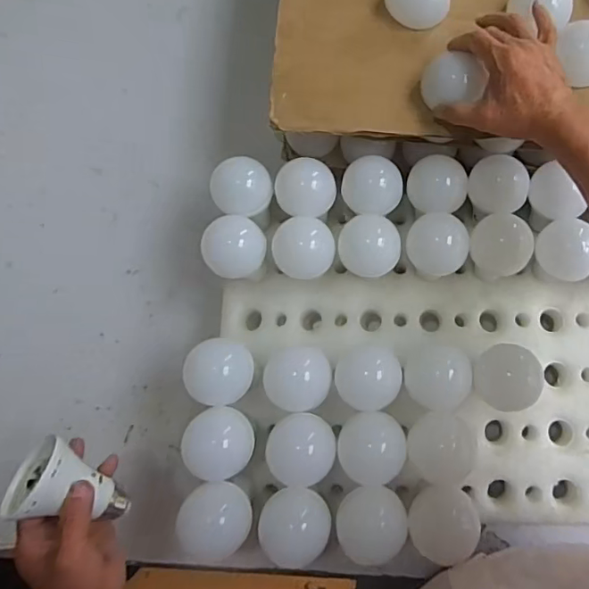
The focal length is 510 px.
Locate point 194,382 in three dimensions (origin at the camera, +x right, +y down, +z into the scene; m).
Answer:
(-0.091, 0.083, 0.526)

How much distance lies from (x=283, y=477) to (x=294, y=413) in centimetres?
5.7

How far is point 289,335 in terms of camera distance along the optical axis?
0.617 m

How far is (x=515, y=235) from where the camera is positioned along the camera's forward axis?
1.652 feet

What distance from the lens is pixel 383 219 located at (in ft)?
1.736

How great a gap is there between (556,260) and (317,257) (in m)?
0.251

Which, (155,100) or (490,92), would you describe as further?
(155,100)

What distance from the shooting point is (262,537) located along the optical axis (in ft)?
1.636

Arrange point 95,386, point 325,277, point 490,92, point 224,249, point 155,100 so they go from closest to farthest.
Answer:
point 490,92
point 224,249
point 325,277
point 95,386
point 155,100

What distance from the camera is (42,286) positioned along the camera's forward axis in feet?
2.425

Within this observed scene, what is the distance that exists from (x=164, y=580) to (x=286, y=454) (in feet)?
3.497

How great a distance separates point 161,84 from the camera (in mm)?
780

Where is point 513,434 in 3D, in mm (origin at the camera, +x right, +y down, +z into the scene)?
(244, 154, 551)

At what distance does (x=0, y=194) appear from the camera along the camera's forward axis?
76.5cm

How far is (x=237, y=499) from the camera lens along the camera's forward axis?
518mm

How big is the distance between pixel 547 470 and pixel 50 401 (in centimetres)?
60.2

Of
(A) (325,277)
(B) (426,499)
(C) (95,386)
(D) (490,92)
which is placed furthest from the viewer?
(C) (95,386)

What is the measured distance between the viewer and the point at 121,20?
776 mm

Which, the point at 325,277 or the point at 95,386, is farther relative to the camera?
the point at 95,386

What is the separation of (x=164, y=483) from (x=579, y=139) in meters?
0.593

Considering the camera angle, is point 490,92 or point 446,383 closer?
point 490,92

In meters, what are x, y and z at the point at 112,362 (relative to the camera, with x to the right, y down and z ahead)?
(-0.223, 0.084, 0.707)

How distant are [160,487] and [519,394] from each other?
0.440m
